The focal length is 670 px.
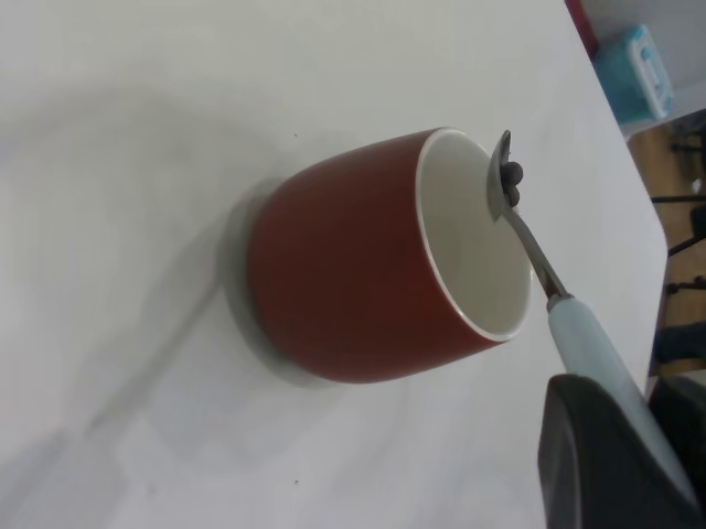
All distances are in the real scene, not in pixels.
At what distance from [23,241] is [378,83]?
0.225 metres

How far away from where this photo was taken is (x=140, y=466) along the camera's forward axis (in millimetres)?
219

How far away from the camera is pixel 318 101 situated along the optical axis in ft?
1.087

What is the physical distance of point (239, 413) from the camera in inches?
9.94

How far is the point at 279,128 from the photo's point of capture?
12.04 inches

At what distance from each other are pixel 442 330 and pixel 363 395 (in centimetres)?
9.6

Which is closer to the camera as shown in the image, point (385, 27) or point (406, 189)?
point (406, 189)

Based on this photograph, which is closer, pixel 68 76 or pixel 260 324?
pixel 68 76

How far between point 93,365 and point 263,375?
6.9 centimetres

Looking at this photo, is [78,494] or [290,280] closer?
[78,494]

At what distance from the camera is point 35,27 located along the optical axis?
226mm

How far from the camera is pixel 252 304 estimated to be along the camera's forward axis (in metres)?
0.268

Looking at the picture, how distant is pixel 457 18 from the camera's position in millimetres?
473

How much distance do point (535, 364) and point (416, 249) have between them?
0.261m

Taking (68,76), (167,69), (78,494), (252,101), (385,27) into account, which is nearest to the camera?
(78,494)

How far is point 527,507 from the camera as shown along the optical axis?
0.395 metres

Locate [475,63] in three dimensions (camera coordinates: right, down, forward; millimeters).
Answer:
(81, -148, 480)

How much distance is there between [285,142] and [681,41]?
128.1 centimetres

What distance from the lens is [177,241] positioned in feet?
0.818

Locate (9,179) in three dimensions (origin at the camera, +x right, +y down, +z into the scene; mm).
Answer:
(-107, -29, 208)

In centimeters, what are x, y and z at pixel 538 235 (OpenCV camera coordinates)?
(13.1, -2.7, 49.6)

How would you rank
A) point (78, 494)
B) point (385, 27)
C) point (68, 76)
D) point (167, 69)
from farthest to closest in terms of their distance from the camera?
point (385, 27)
point (167, 69)
point (68, 76)
point (78, 494)

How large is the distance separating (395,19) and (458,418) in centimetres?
23.7
